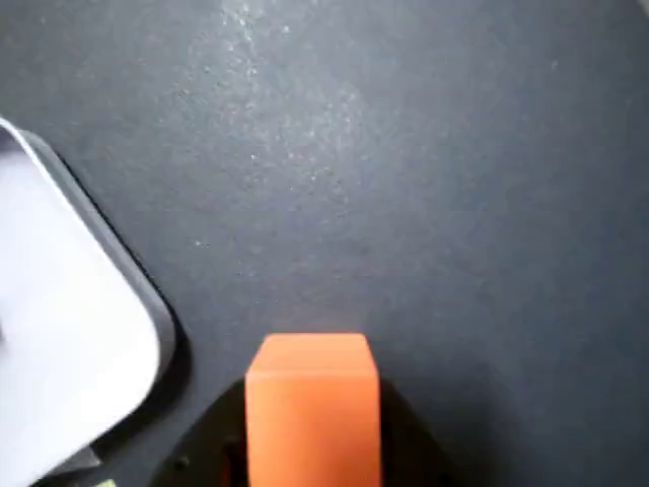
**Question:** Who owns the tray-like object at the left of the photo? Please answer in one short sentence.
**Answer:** The photo does not show who owns it, so I cannot tell.

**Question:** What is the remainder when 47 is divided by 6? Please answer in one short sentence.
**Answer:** The remainder is 5.

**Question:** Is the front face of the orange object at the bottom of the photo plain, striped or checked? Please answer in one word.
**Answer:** Plain

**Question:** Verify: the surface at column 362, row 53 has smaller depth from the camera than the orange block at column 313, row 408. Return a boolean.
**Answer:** false

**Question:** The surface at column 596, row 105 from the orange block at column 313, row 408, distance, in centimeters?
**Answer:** ~11.9 centimeters

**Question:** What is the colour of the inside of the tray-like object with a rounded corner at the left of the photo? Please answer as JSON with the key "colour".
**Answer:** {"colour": "white"}

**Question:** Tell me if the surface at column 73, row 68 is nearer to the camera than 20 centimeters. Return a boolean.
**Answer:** true

